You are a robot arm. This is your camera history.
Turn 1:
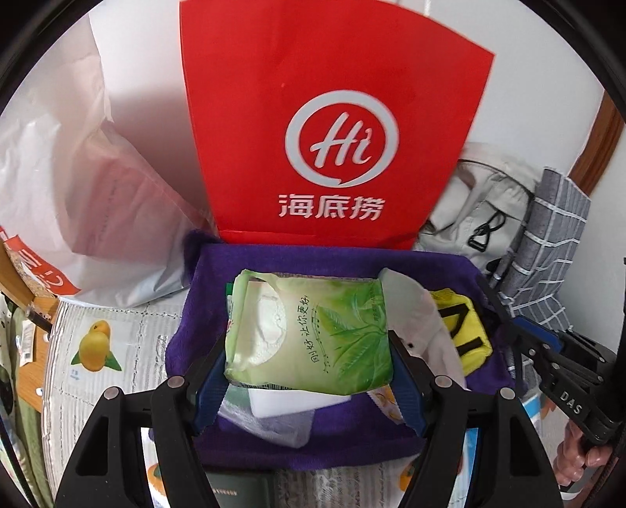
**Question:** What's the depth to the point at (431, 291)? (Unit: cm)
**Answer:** 25.8

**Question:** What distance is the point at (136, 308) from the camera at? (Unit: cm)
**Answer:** 22.4

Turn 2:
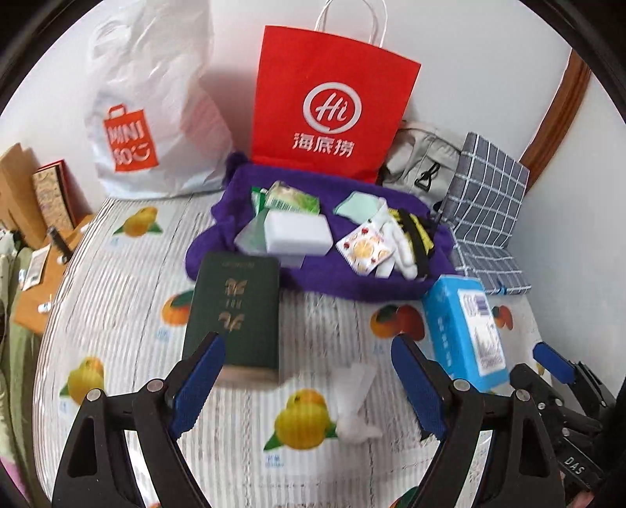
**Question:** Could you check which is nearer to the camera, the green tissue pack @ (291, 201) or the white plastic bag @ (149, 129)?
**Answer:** white plastic bag

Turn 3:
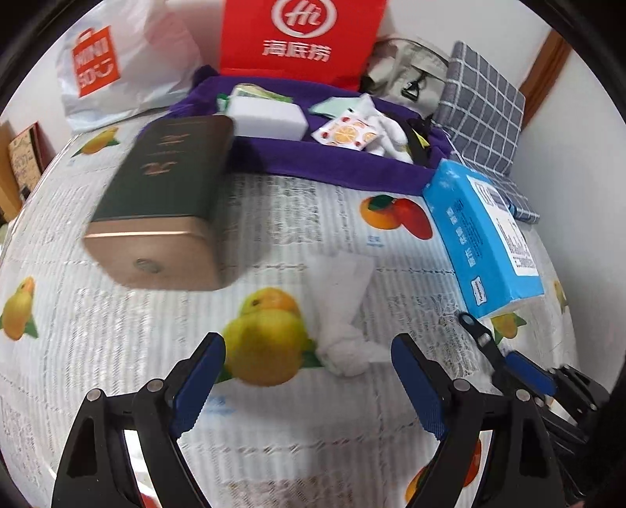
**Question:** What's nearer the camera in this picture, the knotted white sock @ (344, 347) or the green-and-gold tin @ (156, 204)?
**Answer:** green-and-gold tin

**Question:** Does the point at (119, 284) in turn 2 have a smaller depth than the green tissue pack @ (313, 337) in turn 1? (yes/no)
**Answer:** no

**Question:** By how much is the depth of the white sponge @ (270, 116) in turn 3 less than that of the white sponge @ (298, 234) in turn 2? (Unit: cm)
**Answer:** 8.4

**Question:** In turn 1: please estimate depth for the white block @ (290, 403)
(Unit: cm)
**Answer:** 16.2

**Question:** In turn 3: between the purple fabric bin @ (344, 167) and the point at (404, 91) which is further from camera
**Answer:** point at (404, 91)

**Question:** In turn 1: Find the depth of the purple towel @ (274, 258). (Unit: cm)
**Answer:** 24.7

